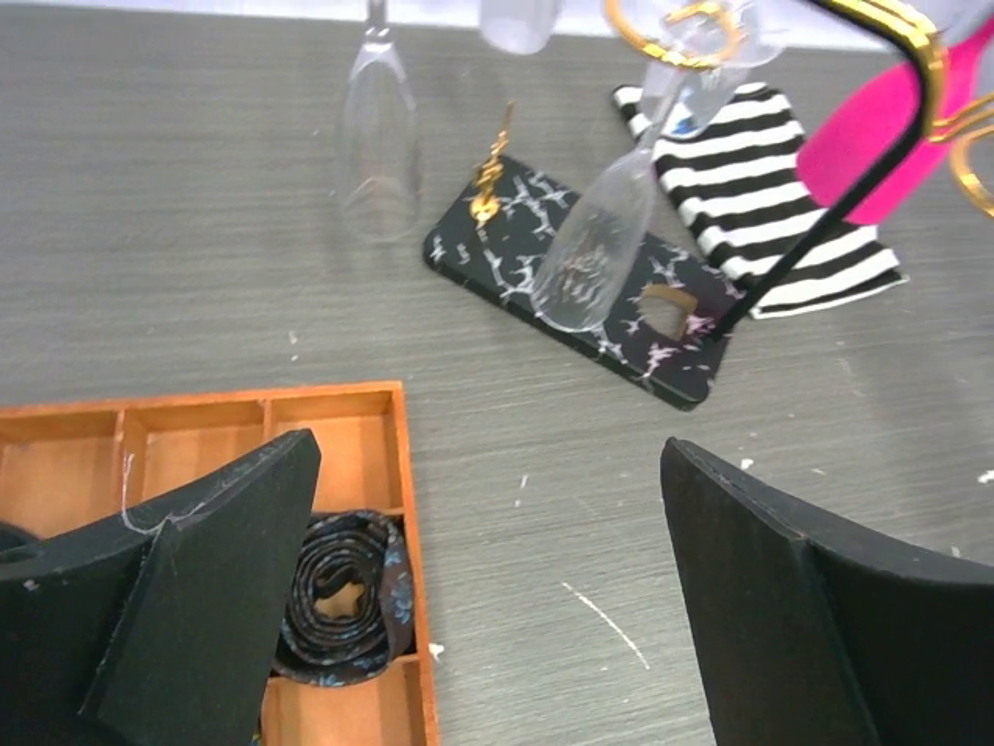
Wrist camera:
axial distance tip to the tray located at [78, 462]: 12.2 centimeters
